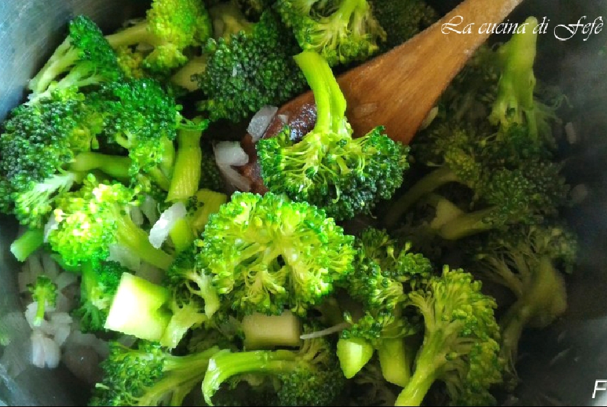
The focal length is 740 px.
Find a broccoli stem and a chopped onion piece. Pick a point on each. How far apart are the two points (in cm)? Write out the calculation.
Broccoli stem: at (533, 309), depth ~ 25.4 cm
Chopped onion piece: at (166, 223), depth ~ 25.4 cm
Difference across the image ~ 12.8 cm
Depth difference = 25.4 - 25.4 = 0.0 cm
Straight-line distance = sqrt(difference across the image**2 + depth difference**2) = sqrt(12.8**2 + 0.0**2) = 12.8 cm
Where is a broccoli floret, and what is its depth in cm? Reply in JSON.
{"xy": [332, 154], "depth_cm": 24.4}
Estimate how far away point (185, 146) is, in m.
0.270
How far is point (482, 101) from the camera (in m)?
0.280
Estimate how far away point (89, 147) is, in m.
0.253
